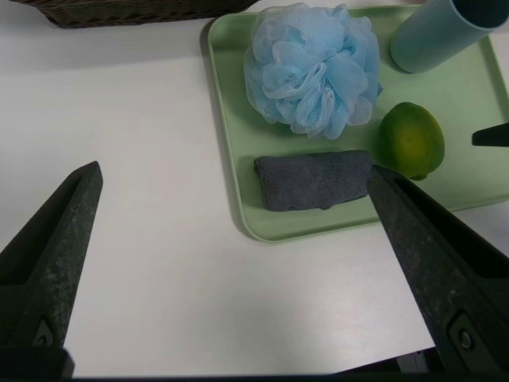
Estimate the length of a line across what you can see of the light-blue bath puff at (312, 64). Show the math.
True size ~ 11.7 cm
Edges: (310, 137), (315, 6)
Apparent size = sqrt((315 - 310)**2 + (137 - 6)**2) = 131 px
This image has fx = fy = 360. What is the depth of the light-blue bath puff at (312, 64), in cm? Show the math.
Distance from the camera = focal length * true size / apparent size = 360 * 11.7 / 131 = 32.2 cm
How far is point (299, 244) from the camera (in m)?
0.387
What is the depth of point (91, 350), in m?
0.336
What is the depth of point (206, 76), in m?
0.411
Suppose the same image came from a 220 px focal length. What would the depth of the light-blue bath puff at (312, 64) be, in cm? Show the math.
Distance from the camera = focal length * true size / apparent size = 220 * 11.7 / 131 = 19.6 cm
